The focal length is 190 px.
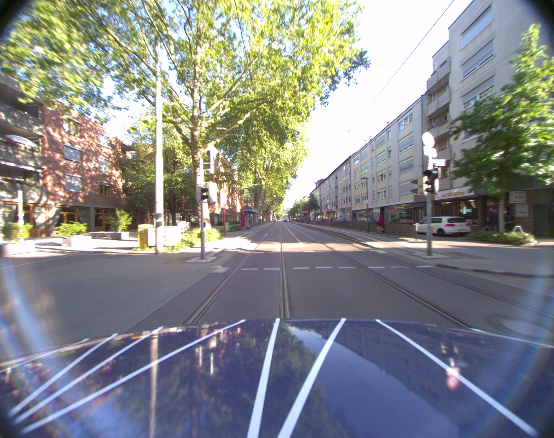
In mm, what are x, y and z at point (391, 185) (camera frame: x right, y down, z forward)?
(16391, -5103, 28220)

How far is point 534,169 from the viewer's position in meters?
9.29

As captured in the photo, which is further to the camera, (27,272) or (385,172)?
(385,172)

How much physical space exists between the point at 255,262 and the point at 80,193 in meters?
25.3

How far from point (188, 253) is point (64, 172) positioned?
21002 mm

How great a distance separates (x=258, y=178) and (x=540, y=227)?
35264 mm

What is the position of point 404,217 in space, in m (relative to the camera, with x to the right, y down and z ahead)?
(19.45, -0.58, 29.97)

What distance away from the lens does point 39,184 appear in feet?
58.6

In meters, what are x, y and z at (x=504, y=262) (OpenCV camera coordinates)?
(7.55, 1.39, 6.49)

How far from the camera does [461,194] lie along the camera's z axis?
1532 cm

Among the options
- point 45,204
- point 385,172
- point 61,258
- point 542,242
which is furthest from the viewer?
point 385,172

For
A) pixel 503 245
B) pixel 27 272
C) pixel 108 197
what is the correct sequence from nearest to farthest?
pixel 27 272
pixel 503 245
pixel 108 197

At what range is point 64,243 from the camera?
14167 millimetres

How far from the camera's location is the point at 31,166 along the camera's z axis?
1715 centimetres

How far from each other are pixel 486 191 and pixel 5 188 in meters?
34.8

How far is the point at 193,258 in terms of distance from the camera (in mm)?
8401

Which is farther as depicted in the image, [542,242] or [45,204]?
[45,204]

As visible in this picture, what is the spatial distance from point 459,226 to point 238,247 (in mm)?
14955

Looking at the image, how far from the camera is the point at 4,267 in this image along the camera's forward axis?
770cm

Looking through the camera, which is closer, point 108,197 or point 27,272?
point 27,272

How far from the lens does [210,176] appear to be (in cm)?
759

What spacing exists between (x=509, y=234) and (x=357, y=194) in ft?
102

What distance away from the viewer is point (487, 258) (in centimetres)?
713
